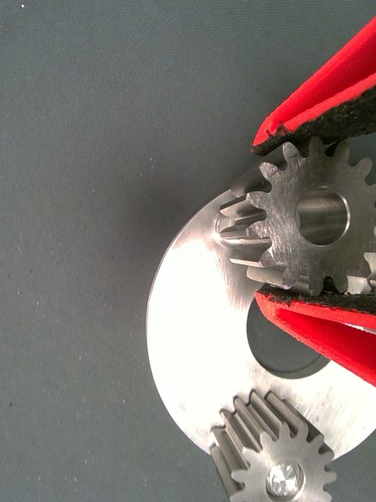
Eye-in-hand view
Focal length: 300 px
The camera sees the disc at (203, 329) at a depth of 132mm.
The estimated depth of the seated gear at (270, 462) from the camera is 108mm.
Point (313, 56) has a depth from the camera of 150mm.
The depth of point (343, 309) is 64mm.
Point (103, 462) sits 130mm from the camera.
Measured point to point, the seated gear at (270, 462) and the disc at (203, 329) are 54mm apart.
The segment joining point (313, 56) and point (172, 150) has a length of 89mm.
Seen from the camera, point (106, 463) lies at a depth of 130mm.
